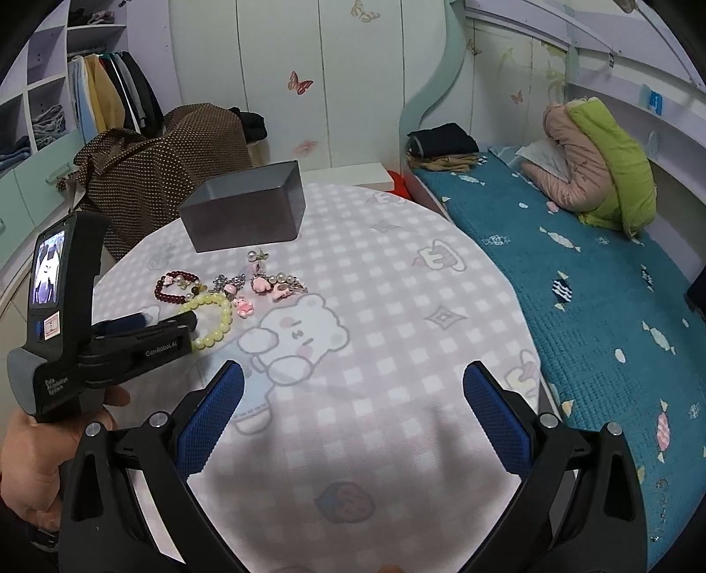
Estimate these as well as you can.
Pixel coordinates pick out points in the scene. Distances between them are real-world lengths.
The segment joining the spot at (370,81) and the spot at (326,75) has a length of 220mm.
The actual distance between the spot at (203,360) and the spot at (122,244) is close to 907mm.
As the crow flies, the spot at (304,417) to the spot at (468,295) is 165mm.
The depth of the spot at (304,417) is 160mm.
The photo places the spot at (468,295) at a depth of 223mm.
